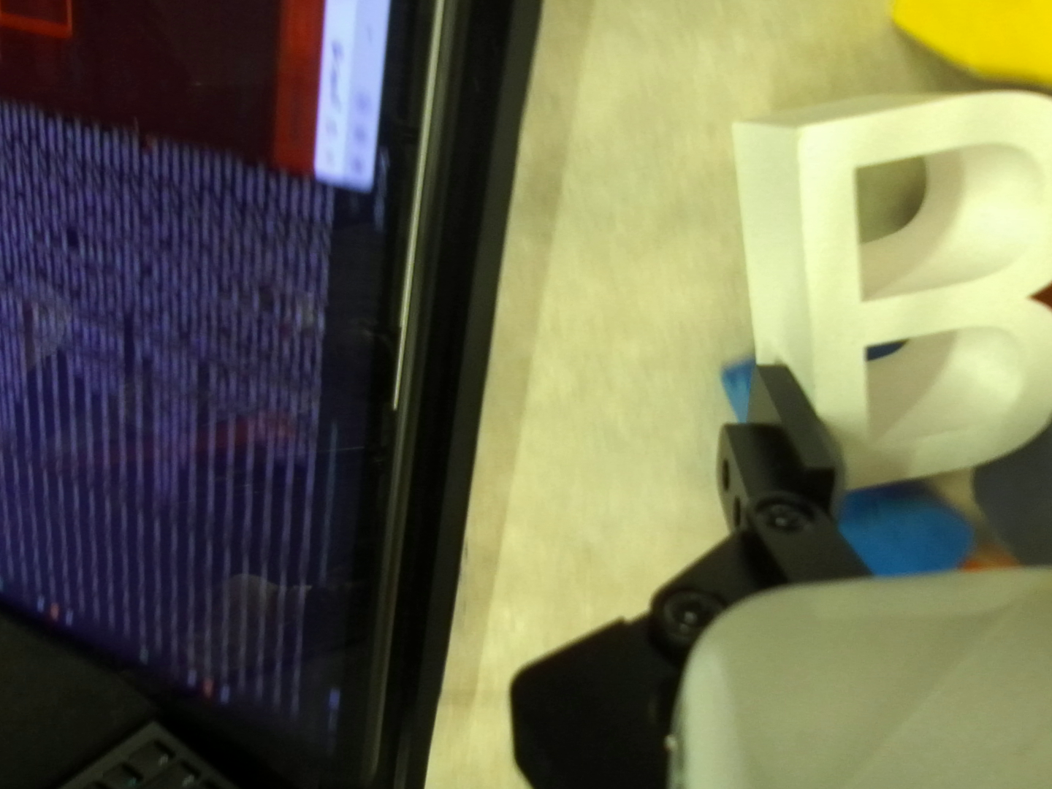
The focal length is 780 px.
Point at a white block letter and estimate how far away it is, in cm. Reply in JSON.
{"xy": [929, 409], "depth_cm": 14.3}
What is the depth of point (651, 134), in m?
0.192
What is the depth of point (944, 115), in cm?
11.7
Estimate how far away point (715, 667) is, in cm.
7.6
